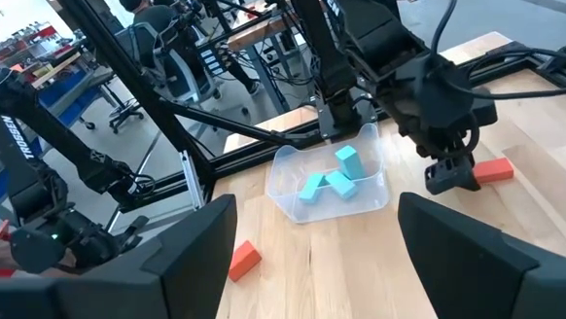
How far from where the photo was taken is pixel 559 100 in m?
0.509

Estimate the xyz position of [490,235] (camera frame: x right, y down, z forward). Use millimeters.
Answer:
(49, 18, 74)

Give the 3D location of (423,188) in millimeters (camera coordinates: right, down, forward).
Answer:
(226, 46, 502)

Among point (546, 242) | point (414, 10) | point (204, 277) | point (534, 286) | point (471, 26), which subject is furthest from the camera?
point (414, 10)

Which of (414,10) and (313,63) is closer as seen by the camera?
(313,63)

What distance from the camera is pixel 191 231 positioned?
77 millimetres

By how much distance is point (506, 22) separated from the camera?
2310 mm

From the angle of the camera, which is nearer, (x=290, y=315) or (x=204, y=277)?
(x=204, y=277)

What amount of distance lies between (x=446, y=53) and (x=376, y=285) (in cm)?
61.7

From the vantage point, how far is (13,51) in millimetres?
3806

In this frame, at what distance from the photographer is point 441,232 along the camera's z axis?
3.23 inches

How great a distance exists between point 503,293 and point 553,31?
2.749 m

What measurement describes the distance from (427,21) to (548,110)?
2805 millimetres

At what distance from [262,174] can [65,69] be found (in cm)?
401.9

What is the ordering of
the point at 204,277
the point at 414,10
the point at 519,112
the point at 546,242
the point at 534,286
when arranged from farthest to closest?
the point at 414,10, the point at 519,112, the point at 546,242, the point at 204,277, the point at 534,286

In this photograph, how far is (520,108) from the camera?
1.749 ft

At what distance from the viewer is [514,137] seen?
496mm

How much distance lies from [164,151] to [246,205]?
2665 mm

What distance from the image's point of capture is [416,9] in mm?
3166

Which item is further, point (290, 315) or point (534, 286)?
point (290, 315)

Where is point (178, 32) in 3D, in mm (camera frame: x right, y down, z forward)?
(-616, -749, 1850)

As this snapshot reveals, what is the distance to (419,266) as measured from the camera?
9.3cm

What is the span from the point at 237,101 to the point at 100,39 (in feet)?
8.243
